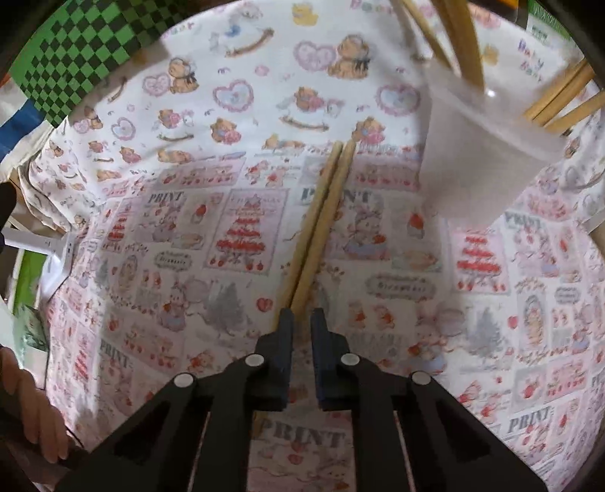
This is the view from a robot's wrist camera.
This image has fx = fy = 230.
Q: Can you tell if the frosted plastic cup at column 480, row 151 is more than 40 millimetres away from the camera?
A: Yes.
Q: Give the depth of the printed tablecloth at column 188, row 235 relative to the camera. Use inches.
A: I'd say 7.0 inches.
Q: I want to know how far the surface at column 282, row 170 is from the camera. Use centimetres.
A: 18.7 centimetres.
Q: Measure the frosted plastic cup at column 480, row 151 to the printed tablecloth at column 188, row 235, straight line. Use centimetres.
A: They're about 21.0 centimetres apart.
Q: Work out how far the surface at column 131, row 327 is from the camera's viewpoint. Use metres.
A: That's 0.151 metres.
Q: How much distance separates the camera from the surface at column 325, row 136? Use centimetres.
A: The surface at column 325, row 136 sits about 18.4 centimetres away.
